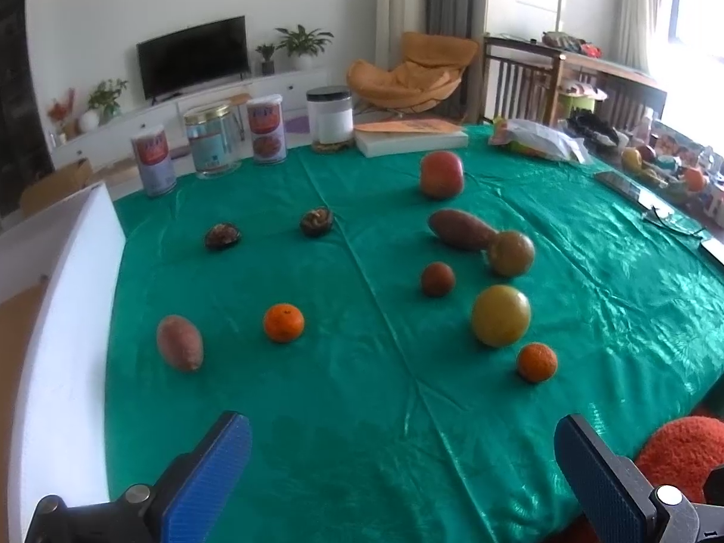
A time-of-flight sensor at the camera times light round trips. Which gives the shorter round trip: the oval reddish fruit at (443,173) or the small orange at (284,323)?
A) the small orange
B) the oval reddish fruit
A
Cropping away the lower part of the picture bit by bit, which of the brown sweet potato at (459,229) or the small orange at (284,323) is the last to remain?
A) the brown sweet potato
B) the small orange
A
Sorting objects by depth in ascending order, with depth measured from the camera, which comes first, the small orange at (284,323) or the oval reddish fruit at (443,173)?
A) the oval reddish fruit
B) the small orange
B
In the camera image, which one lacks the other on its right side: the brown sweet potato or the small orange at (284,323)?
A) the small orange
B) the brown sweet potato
B
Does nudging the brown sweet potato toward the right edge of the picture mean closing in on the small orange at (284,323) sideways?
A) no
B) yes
A
